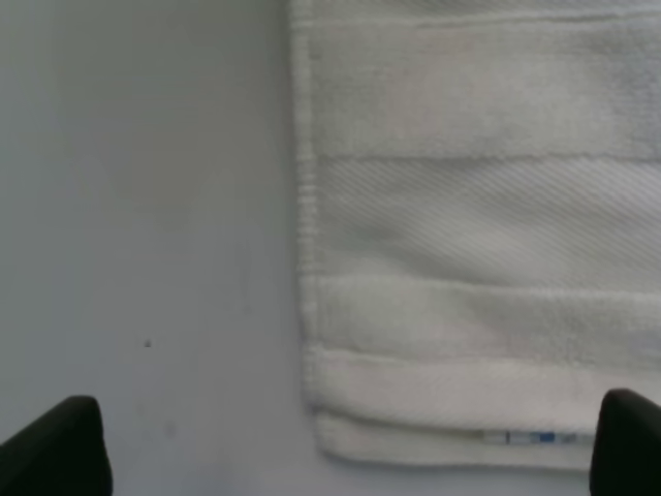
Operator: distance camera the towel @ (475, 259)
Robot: 14.7 cm
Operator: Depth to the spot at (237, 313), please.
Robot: 16.5 cm
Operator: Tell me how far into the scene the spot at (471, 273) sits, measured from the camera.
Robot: 14.8 cm
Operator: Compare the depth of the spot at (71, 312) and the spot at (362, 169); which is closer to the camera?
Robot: The spot at (362, 169)
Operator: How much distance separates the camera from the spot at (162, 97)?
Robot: 15.3 cm
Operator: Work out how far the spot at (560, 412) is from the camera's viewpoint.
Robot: 15.4 cm
